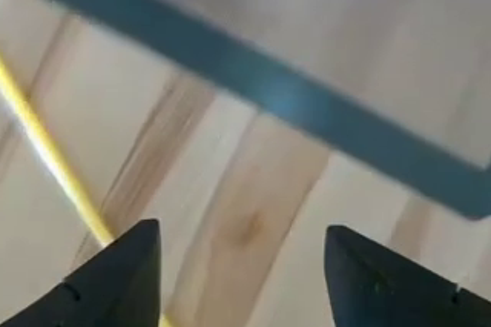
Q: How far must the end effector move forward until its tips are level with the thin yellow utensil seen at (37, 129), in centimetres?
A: 12.5cm.
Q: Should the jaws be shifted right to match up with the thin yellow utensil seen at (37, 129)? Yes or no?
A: No.
